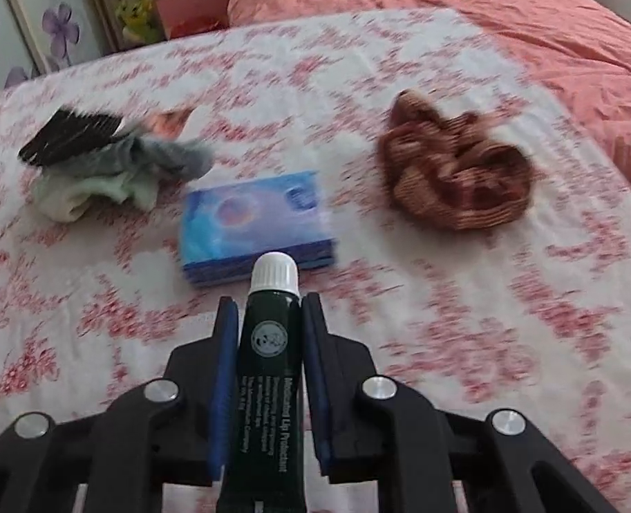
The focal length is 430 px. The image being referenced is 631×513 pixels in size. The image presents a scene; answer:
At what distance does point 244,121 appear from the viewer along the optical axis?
0.294 meters

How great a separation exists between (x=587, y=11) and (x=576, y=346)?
1.558 metres

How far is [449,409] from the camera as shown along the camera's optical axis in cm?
15.6

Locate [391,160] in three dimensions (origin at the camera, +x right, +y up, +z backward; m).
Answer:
(0.040, 0.049, -0.212)

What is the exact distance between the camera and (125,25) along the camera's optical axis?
191.2 centimetres

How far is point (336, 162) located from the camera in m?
0.255

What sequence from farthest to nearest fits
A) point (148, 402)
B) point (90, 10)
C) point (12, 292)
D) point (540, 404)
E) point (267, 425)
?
point (90, 10), point (12, 292), point (540, 404), point (267, 425), point (148, 402)

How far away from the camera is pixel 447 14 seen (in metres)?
0.414

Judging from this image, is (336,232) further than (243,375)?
Yes

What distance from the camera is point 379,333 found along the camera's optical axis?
181 mm

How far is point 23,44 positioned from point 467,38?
5.713 ft

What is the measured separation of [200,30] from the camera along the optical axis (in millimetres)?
1781

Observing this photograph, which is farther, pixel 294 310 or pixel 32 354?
pixel 32 354

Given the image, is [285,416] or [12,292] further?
[12,292]

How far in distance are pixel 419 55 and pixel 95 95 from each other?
1.033 ft

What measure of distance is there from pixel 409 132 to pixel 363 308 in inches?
3.76

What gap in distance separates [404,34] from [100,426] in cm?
42.3

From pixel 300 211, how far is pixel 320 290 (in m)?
0.039

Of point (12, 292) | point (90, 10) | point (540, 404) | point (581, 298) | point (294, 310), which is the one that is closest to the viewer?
point (294, 310)

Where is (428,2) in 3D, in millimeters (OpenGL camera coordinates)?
(391, 804, -1165)

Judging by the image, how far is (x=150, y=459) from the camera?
0.210ft

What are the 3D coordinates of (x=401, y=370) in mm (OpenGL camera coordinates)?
(36, -47, -169)

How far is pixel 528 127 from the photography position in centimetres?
26.5
